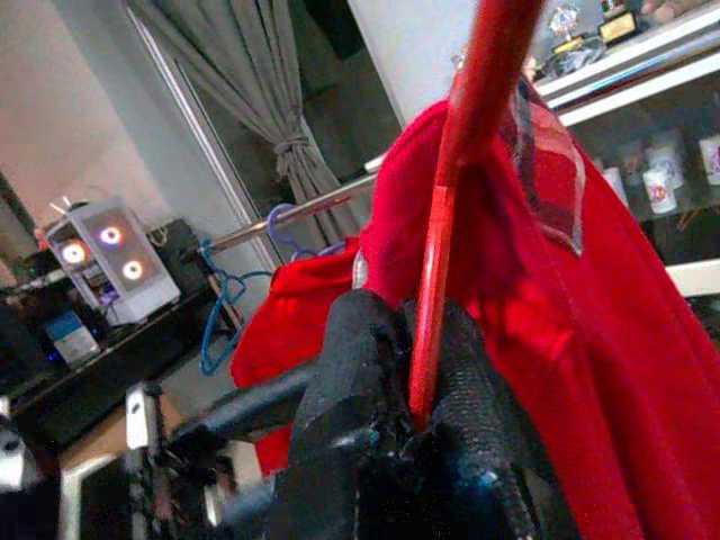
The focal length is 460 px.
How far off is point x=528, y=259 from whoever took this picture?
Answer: I'd say 108 millimetres.
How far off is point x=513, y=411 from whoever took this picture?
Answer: I'd say 62 millimetres.
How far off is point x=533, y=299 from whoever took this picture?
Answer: I'd say 109 millimetres.
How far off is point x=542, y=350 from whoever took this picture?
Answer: I'd say 106 millimetres.
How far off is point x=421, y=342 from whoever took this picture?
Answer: I'd say 68 millimetres.
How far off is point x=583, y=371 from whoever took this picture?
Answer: I'd say 105 millimetres.
